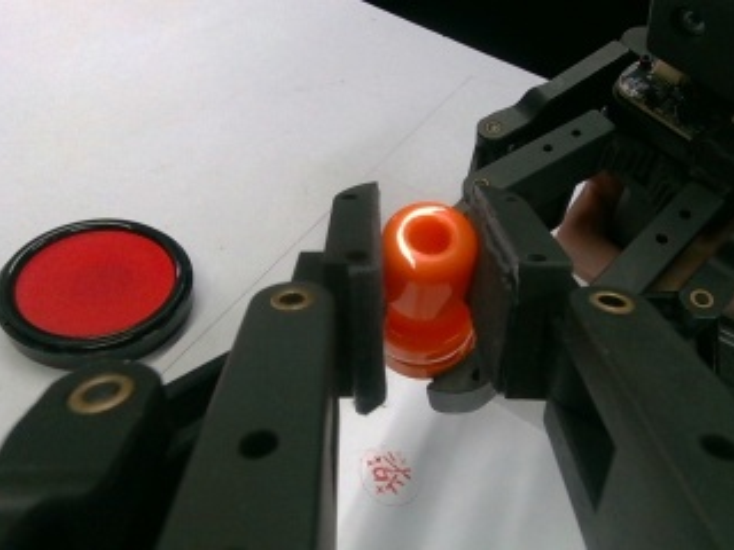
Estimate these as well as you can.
Along the optical axis, what's the offset from the orange stamp near (427, 294) to the spot at (698, 179)?
(A) 0.047 m (B) 0.032 m (C) 0.068 m (D) 0.099 m
B
What is the depth value of the spot at (498, 303)?
(A) 0.083 m (B) 0.128 m
A
Is the spot at (684, 72) or the spot at (565, 425) the nearer one?
(A) the spot at (565, 425) (B) the spot at (684, 72)
A
What depth would a depth sensor at the camera report for the spot at (691, 163)?
(A) 0.235 m (B) 0.428 m (C) 0.071 m (D) 0.129 m
D
Do you think the spot at (492, 461) or the spot at (487, 287) is closer to the camera?
(A) the spot at (492, 461) (B) the spot at (487, 287)
B
How far would I have to move to get from the spot at (565, 425) to the orange stamp near (427, 294) in a straight line?
(A) 0.259 m (B) 0.066 m (C) 0.131 m (D) 0.033 m
D
